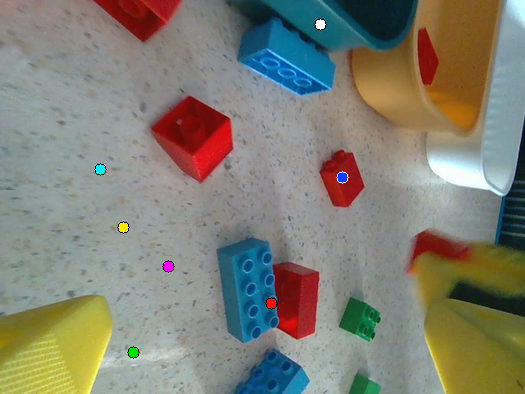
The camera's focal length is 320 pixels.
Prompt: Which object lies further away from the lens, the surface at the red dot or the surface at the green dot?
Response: surface at the red dot

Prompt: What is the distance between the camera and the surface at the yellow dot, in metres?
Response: 0.18

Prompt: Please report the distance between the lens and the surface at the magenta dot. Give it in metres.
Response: 0.19

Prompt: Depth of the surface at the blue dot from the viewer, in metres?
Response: 0.27

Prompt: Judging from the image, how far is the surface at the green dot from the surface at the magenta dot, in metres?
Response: 0.05

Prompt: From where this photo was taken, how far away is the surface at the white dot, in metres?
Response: 0.19

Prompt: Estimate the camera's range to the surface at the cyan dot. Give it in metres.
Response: 0.17

